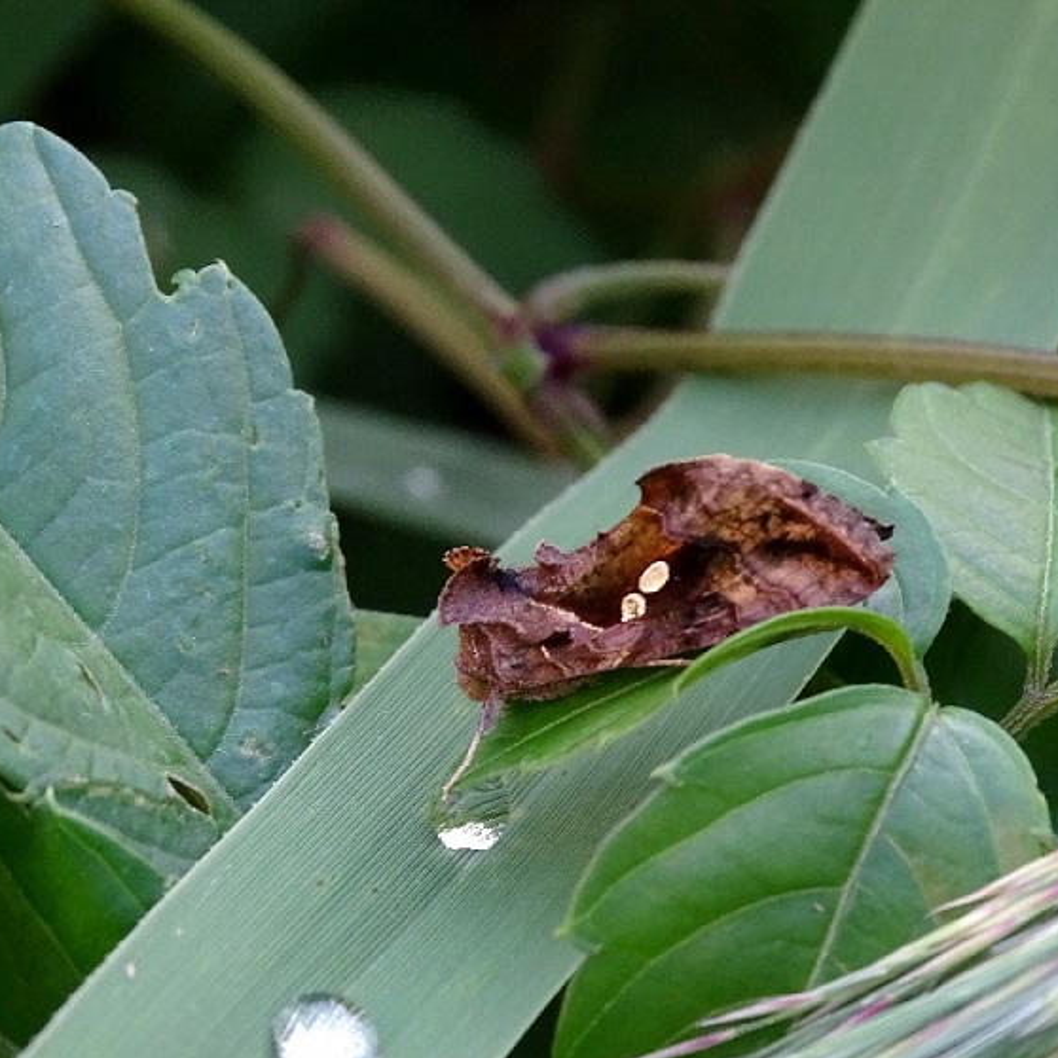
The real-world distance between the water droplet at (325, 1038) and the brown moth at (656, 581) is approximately 24 millimetres.
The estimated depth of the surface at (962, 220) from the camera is 130 millimetres.
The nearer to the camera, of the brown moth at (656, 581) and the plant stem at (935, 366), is the brown moth.
